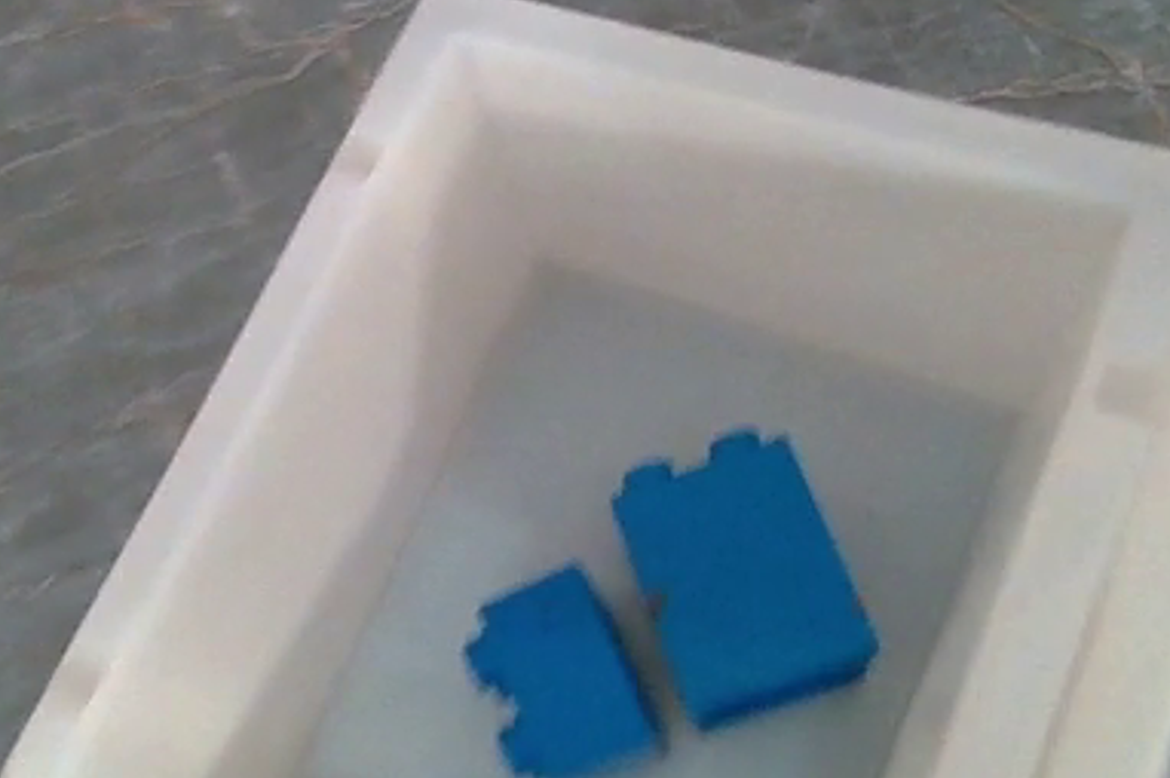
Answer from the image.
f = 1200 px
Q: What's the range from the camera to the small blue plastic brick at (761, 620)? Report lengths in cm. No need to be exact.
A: The camera is 19 cm from the small blue plastic brick at (761, 620).
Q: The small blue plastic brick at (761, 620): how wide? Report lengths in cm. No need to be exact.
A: Looks like 3 cm.
